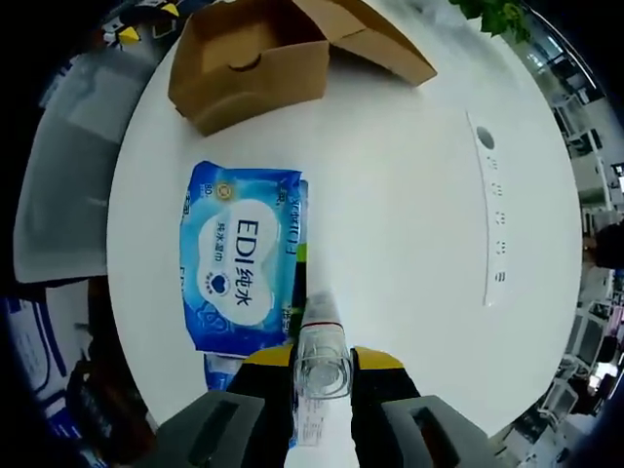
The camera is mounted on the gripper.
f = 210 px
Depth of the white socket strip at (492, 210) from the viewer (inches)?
Approximately 8.3 in

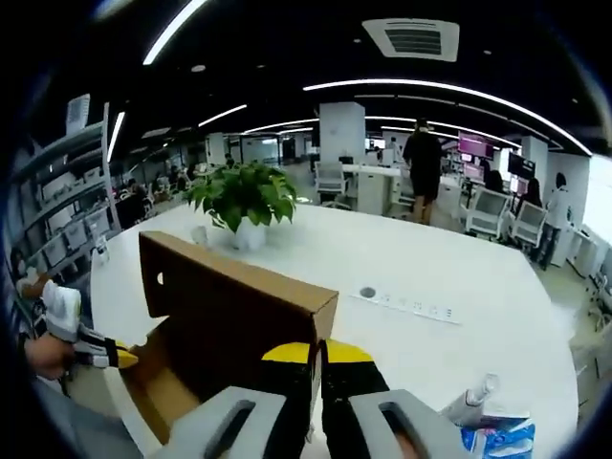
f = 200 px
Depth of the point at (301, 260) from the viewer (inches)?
Approximately 24.7 in

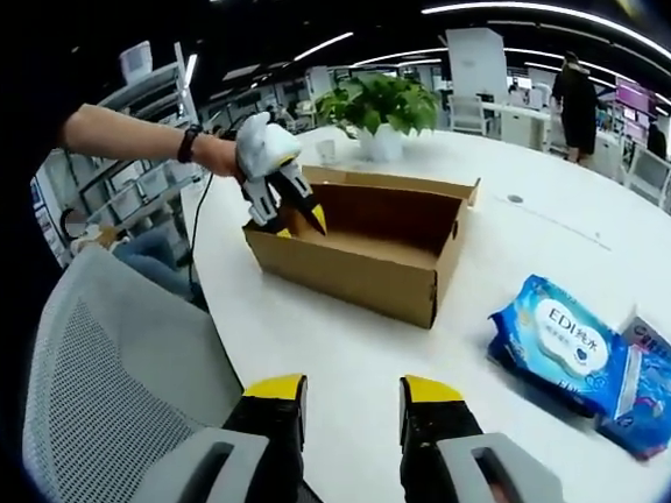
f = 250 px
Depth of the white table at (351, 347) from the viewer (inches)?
Approximately 10.2 in

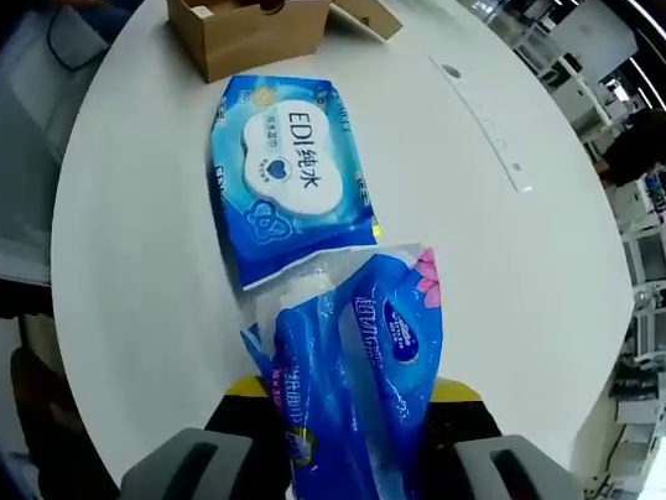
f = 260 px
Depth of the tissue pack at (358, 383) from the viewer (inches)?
Approximately 2.8 in

